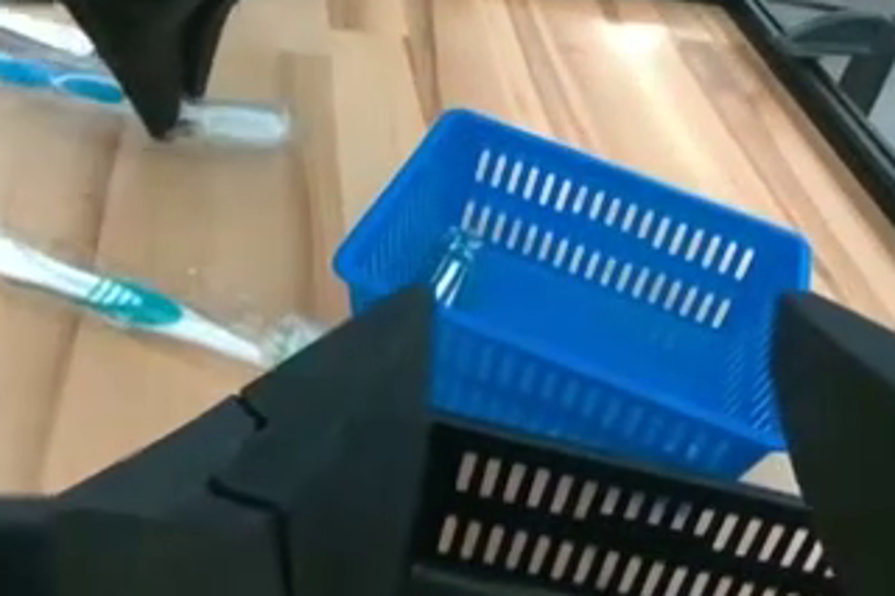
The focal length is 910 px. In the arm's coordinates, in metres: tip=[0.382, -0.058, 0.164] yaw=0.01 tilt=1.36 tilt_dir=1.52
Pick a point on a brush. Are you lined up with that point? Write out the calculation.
Brush: pixel (43, 76)
Where the gripper would land, going straight down: below the image
Offset right in the image: about -0.199 m
Offset up in the image: about 0.284 m
Image right, in the arm's axes = (cos(yaw), sin(yaw)) = (cos(0.01), sin(0.01)) = (1.000, 0.010)
Image up, in the arm's axes = (-sin(yaw), cos(yaw)) = (-0.010, 1.000)
Move = offset right * image right + offset up * image up = -0.199 * (1.000, 0.010) + 0.284 * (-0.010, 1.000) = (-0.202, 0.282) m
New position = tip + move = (0.382, -0.058) + (-0.202, 0.282) = (0.180, 0.224) m
Length of the move = sqrt((-0.202)^2 + 0.282^2) = 0.347 m
Lined up (within 0.02 m)? 0.347 >= 0.02, so no
